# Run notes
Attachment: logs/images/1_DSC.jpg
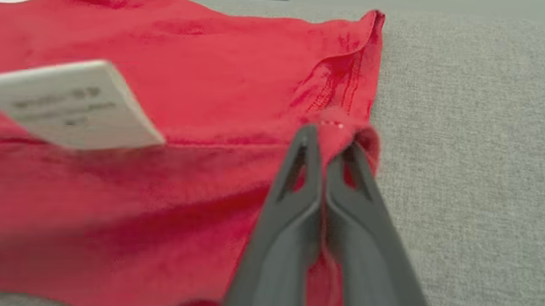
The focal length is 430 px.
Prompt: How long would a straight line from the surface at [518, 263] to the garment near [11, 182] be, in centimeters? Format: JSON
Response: {"answer_cm": 21}

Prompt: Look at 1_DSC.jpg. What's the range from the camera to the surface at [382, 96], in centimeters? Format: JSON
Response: {"answer_cm": 25}

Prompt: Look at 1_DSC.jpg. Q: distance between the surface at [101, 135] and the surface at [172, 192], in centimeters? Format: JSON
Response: {"answer_cm": 3}

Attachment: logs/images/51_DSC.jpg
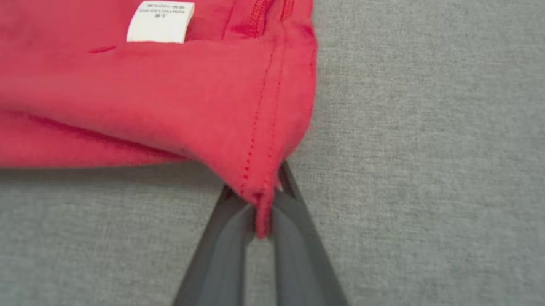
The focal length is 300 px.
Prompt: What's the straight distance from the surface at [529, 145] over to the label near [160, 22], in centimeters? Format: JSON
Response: {"answer_cm": 17}

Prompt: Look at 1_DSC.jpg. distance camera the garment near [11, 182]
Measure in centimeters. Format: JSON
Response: {"answer_cm": 19}

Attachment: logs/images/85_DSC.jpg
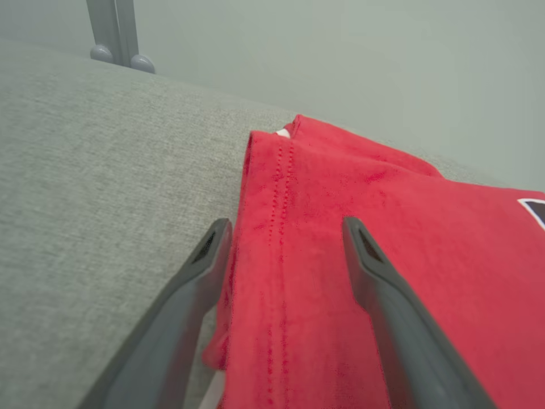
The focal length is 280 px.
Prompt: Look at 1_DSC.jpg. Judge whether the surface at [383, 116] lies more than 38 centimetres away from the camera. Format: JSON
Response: {"answer": false}

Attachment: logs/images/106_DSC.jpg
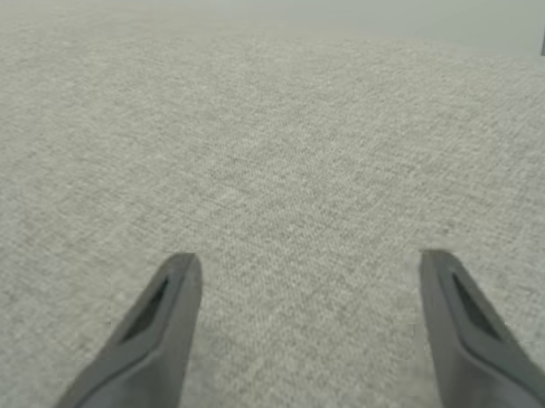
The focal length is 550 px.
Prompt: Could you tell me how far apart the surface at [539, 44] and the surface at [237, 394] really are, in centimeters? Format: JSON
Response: {"answer_cm": 55}

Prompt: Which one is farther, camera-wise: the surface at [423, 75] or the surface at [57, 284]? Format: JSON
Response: {"answer": "surface at [423, 75]"}

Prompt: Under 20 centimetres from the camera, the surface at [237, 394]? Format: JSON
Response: {"answer": true}

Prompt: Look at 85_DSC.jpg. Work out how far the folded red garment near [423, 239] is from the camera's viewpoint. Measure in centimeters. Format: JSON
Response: {"answer_cm": 12}

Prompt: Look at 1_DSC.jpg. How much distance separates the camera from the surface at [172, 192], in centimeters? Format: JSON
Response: {"answer_cm": 17}

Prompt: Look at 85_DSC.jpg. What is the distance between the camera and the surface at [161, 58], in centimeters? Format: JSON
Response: {"answer_cm": 48}

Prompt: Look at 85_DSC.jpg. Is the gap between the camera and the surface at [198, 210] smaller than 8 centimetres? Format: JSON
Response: {"answer": false}

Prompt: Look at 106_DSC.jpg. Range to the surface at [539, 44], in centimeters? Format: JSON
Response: {"answer_cm": 54}

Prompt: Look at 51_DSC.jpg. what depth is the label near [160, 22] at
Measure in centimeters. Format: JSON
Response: {"answer_cm": 14}

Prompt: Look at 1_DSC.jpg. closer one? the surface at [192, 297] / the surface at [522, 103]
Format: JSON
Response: {"answer": "surface at [192, 297]"}

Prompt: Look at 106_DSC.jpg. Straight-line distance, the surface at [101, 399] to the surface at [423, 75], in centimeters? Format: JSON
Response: {"answer_cm": 19}

